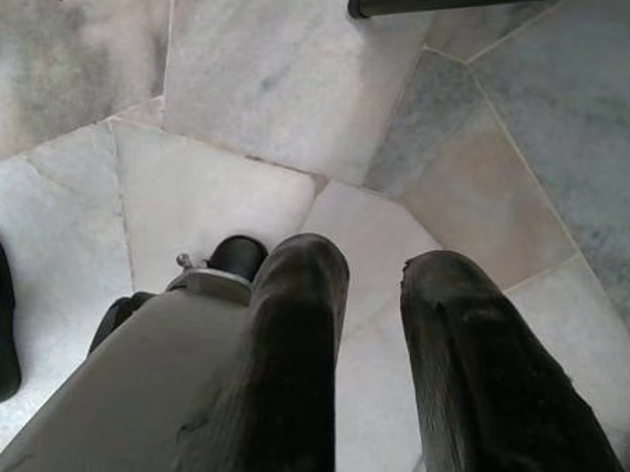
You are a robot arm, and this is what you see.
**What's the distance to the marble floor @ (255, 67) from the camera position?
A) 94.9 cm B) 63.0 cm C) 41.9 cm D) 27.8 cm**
B

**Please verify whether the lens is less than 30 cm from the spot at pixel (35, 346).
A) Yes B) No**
B

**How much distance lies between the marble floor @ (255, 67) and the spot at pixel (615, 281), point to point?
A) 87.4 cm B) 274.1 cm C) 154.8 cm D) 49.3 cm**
D

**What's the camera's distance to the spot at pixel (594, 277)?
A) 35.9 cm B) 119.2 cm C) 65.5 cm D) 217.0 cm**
C

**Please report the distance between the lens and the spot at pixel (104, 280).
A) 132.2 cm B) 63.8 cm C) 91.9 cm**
B

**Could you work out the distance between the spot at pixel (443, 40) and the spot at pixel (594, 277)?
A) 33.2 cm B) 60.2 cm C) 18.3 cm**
A

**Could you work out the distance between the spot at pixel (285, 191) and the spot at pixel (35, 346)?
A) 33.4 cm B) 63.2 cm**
A

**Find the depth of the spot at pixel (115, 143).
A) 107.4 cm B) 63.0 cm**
B

